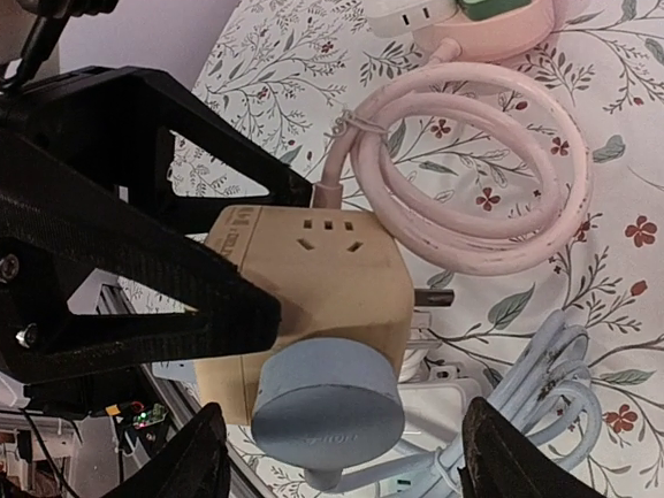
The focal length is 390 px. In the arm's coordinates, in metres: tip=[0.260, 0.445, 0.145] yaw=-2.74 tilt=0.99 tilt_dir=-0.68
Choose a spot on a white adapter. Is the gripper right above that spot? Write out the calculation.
White adapter: pixel (404, 2)
Spot straight below the gripper: (343, 422)
Gap right in the picture ≈ 0.017 m
Gap up in the picture ≈ 0.201 m
Picture right, in the arm's axes = (cos(yaw), sin(yaw)) = (cos(-2.74), sin(-2.74)) = (-0.920, -0.391)
Picture up, in the arm's axes = (-sin(yaw), cos(yaw)) = (0.391, -0.920)
Move = gap right · picture right + gap up · picture up = 0.017 · (-0.920, -0.391) + 0.201 · (0.391, -0.920) = (0.063, -0.192) m
New position = tip + move = (0.260, 0.445) + (0.063, -0.192) = (0.323, 0.253) m
Length of the move = √(0.063² + (-0.192)²) = 0.202 m
Lined up (within 0.02 m)? 0.202 ≥ 0.02, so no
